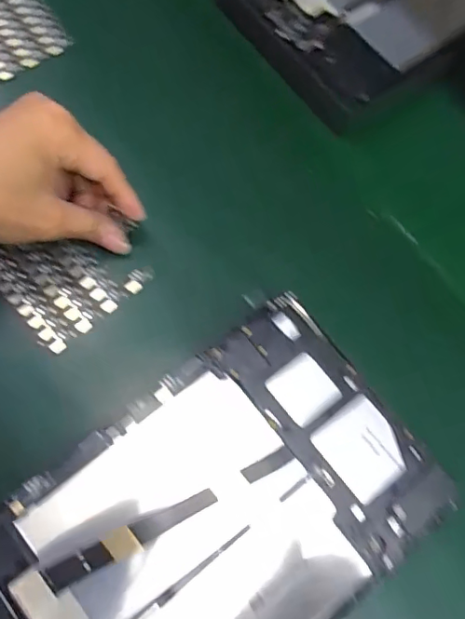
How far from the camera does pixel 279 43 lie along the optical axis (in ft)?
1.273

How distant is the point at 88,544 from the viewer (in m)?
0.260

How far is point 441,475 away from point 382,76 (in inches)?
10.36

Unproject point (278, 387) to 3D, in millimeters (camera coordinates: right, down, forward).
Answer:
(24, 45, 298)

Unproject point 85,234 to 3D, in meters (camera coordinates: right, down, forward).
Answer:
(-0.088, -0.043, 0.313)

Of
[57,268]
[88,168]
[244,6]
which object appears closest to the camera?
[88,168]

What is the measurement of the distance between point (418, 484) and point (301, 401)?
7.5 cm

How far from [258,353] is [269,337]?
12mm

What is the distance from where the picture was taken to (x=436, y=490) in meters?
0.292

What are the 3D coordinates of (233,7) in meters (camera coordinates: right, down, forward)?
(-0.002, -0.208, 0.394)

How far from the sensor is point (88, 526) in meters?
0.264

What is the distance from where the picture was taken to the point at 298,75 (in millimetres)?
392

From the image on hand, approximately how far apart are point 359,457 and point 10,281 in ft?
0.751

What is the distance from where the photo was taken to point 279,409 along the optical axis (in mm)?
295

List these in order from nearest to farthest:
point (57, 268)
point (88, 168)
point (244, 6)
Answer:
point (88, 168), point (57, 268), point (244, 6)

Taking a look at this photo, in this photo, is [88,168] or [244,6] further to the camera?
[244,6]

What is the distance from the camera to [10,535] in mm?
253

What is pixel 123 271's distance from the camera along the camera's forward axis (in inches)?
13.16

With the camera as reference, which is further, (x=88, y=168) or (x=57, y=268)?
(x=57, y=268)

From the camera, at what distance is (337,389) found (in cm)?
30.5

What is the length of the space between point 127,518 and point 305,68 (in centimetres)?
31.6

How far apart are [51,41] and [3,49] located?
1.36 inches

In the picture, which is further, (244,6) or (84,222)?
(244,6)
